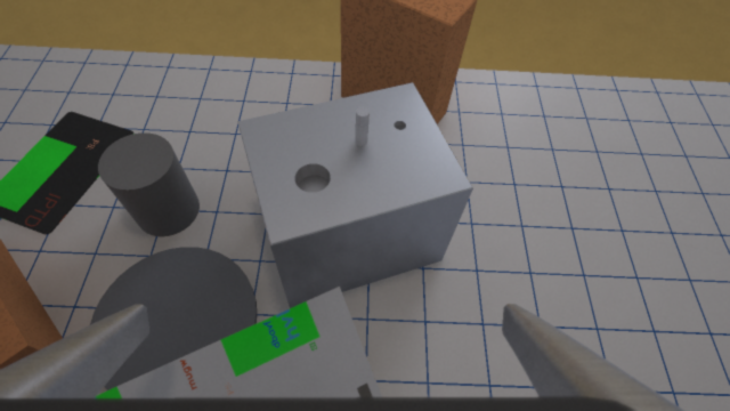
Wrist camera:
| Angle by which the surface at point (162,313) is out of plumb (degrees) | 90° |
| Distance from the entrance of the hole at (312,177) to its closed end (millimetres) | 9 millimeters |
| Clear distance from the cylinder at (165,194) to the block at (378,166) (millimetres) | 38 millimeters |
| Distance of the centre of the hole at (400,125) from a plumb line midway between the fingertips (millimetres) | 113 millimeters |
